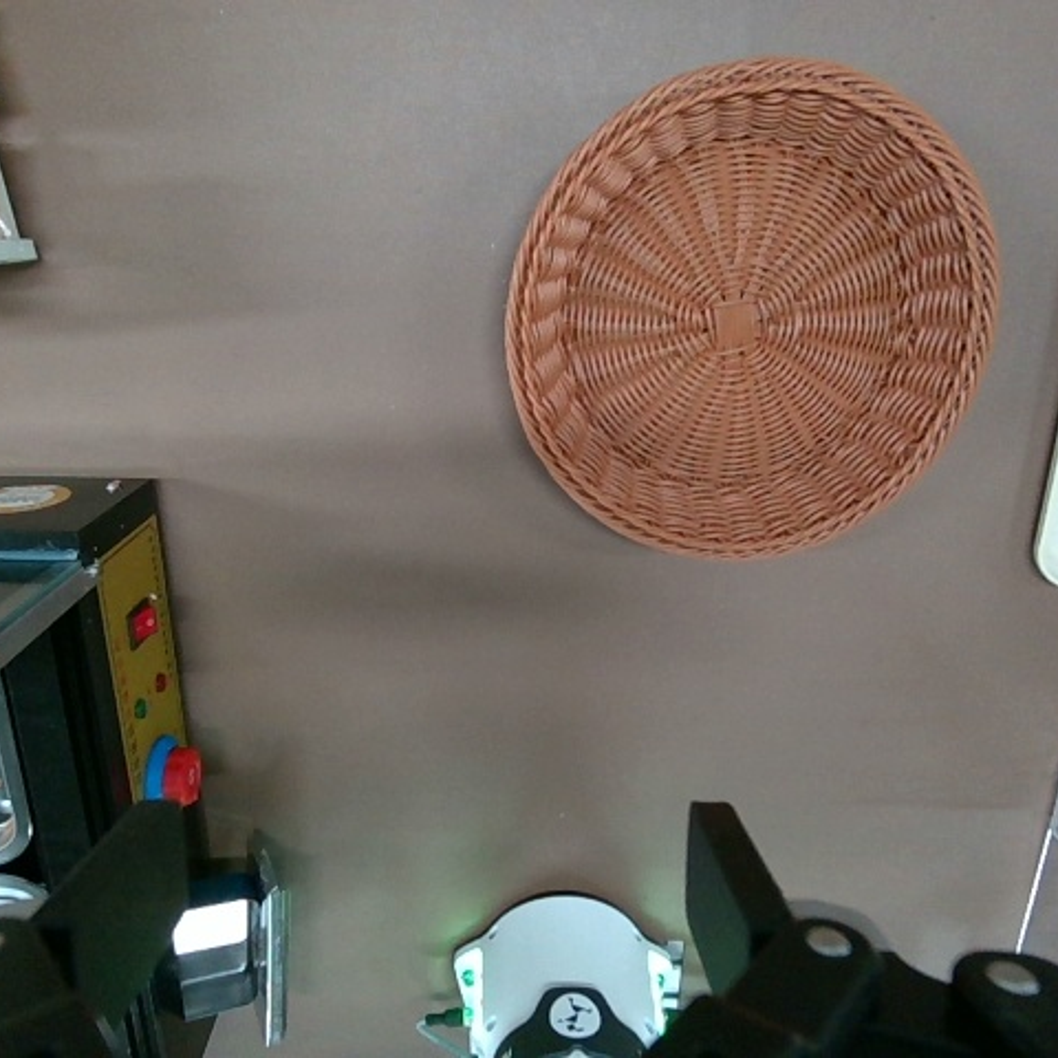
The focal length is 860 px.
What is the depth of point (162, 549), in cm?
61.7
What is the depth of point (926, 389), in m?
0.54
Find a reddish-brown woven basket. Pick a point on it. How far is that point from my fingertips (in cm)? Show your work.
Where the fingertips would meet: pixel (442, 814), depth ≈ 16.3 cm
Reddish-brown woven basket: pixel (757, 281), depth ≈ 53.9 cm
Ahead = object depth − fingertip depth = 53.9 − 16.3 = 37.6 cm
Right of the fingertips ≈ 17.1 cm
Down from the fingertips ≈ -21.6 cm
Straight-line distance = √(ahead² + right² + down²) = √(37.6² + 17.1² + (-21.6)²) = 46.6 cm
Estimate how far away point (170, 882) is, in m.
0.14
